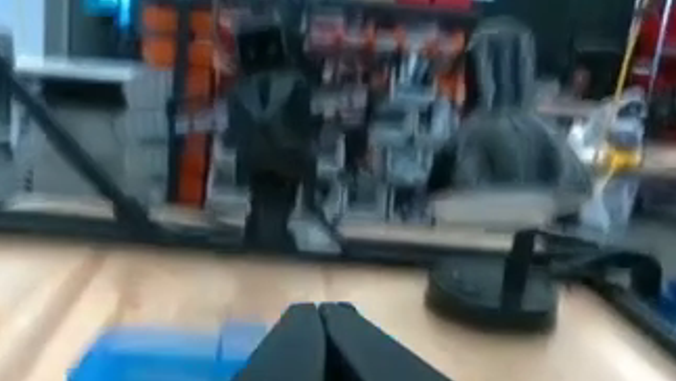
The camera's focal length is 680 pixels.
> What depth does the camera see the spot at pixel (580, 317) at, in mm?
725 millimeters
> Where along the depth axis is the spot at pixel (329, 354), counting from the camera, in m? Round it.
0.09 meters
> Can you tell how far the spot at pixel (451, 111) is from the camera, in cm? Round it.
229 centimeters
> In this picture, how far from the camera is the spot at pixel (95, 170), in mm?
726 millimeters
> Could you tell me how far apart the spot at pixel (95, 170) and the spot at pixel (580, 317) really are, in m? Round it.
0.54 meters
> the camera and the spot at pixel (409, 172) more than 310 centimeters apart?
no
